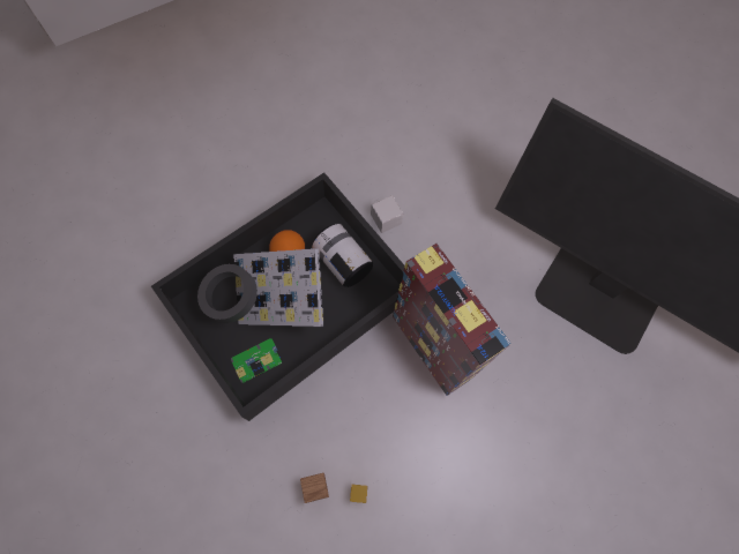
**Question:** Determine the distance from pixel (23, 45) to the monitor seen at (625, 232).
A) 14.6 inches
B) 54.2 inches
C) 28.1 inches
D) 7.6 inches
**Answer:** B

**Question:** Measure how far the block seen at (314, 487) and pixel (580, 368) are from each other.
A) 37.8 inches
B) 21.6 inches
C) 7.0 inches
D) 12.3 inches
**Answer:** B

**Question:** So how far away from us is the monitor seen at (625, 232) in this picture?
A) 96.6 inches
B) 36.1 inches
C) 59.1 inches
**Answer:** B

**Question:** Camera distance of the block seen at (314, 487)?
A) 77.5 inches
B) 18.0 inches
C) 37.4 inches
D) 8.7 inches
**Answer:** C

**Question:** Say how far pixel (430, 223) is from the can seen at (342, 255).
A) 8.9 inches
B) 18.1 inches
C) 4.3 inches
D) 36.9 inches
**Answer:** A

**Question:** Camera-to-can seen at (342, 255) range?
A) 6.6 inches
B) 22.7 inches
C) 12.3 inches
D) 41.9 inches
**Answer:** D

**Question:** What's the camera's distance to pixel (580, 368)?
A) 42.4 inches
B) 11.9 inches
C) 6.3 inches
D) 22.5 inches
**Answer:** A

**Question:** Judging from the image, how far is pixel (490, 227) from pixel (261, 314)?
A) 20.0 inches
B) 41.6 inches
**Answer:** A

